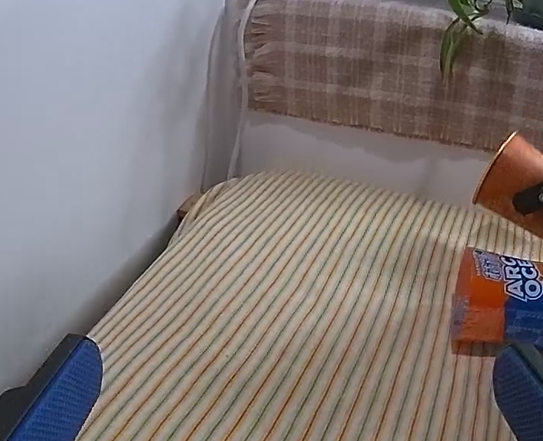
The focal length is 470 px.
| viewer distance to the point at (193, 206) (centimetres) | 49.4 |
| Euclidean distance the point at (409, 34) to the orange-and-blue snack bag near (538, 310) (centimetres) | 29.7 |
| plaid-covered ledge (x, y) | (408, 84) |
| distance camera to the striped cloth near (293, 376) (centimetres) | 28.3 |
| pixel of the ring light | Ring light not found. |
